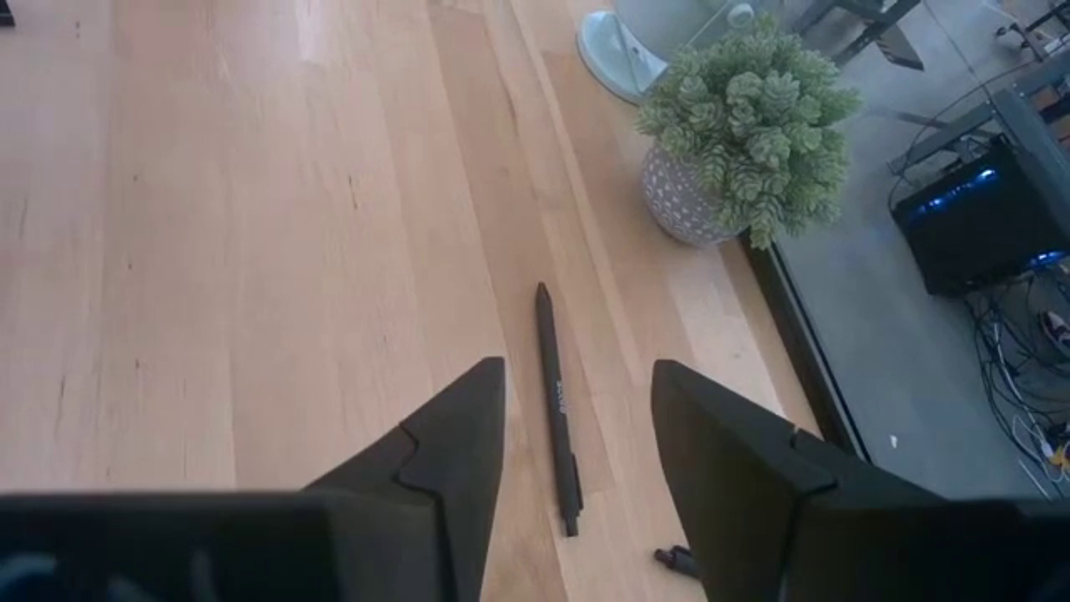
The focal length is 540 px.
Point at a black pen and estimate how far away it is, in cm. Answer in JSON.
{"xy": [555, 407], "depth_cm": 30.2}
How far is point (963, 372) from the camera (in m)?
2.013
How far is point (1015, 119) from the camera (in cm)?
202.1
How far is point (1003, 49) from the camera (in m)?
3.333
